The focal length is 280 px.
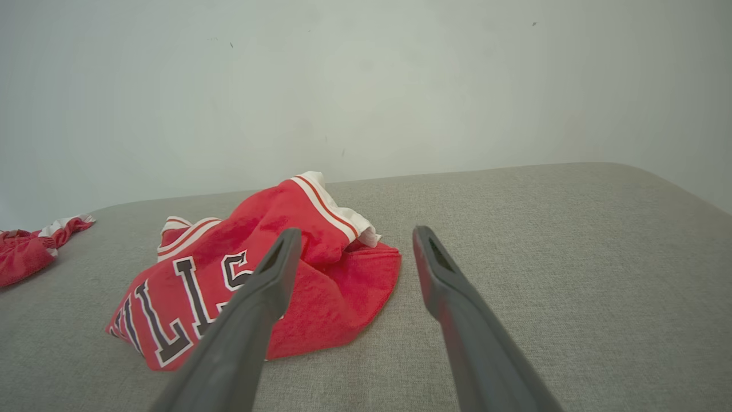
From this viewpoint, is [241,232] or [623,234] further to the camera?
[623,234]

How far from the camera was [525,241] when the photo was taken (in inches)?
10.46

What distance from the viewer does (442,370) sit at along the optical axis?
0.592ft

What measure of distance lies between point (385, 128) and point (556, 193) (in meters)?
0.366

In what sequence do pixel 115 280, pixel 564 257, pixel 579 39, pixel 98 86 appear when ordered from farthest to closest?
pixel 98 86 > pixel 579 39 > pixel 115 280 > pixel 564 257

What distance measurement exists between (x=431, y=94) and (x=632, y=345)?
51.6 centimetres

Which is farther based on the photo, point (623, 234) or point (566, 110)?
point (566, 110)

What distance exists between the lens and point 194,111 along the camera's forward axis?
62.2 cm

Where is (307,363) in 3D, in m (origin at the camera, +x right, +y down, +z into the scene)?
(-0.043, 0.098, 0.198)

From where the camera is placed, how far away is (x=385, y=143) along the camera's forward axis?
612mm

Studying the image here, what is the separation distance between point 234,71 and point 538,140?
653 mm

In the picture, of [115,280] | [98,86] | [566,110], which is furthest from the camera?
[98,86]

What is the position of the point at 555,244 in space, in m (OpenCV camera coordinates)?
(0.177, 0.015, 0.257)

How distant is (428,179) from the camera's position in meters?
0.430

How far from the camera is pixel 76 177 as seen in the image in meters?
0.748

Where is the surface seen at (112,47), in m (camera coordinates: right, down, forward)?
(-0.555, -0.395, 0.569)

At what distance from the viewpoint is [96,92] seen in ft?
2.042

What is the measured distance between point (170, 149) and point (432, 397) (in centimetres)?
79.1

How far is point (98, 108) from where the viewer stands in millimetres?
642

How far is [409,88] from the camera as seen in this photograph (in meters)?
0.553

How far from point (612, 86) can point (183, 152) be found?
937 mm

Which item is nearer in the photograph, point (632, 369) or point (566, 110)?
point (632, 369)

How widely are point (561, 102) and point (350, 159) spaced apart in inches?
17.36
